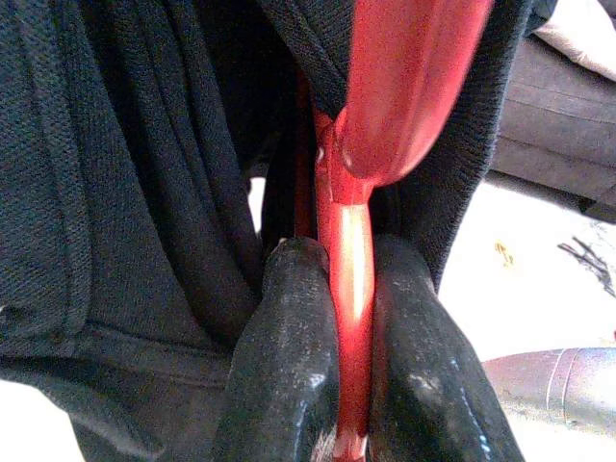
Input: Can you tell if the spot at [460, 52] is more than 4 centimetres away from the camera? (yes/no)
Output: Yes.
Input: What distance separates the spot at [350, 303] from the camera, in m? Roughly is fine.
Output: 0.07 metres.
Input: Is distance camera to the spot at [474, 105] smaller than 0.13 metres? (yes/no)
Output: Yes.
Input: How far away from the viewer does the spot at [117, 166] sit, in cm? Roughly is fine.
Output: 9 centimetres.
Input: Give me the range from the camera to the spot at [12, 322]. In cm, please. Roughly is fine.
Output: 9 centimetres.
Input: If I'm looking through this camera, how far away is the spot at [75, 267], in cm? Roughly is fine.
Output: 9 centimetres.
